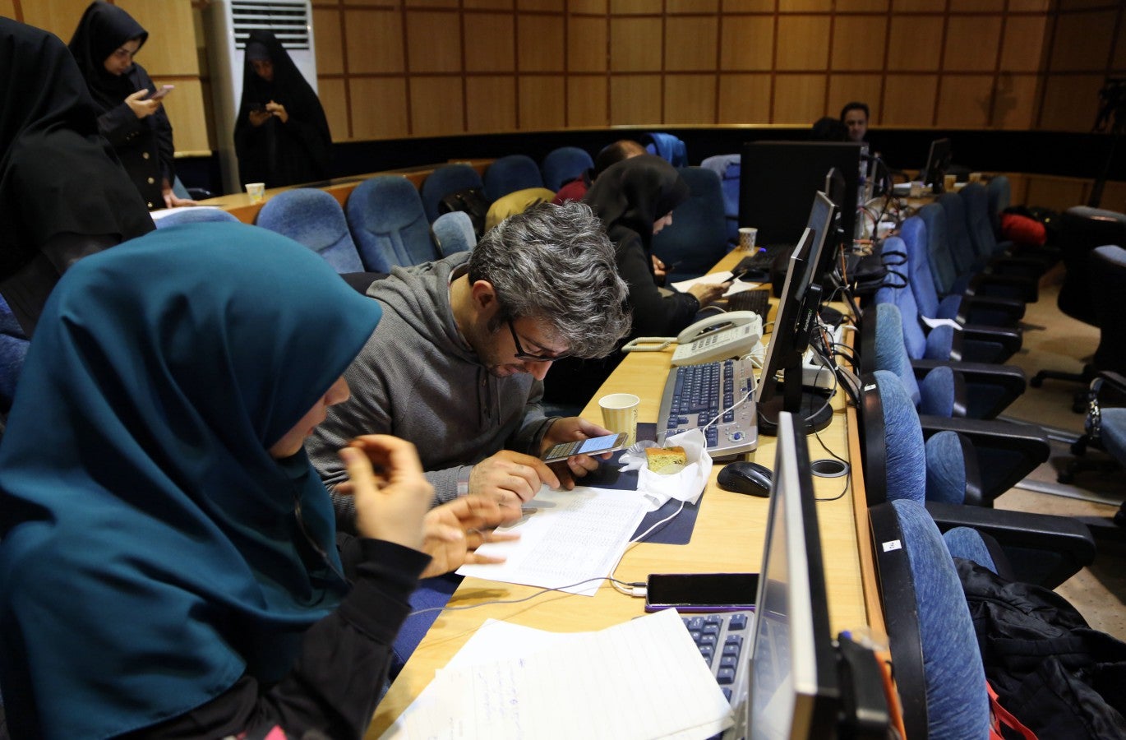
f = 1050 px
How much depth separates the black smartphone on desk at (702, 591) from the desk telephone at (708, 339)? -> Approx. 2.8 feet.
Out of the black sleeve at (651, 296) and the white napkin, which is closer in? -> The white napkin.
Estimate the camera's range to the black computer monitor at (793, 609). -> Approx. 2.7 feet.
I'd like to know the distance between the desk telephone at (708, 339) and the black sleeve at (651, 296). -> Approx. 0.9 feet.
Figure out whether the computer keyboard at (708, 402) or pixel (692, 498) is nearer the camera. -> Pixel (692, 498).
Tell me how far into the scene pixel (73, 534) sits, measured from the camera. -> Approx. 3.2 feet.
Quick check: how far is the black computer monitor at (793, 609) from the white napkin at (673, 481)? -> Approx. 2.5 feet.
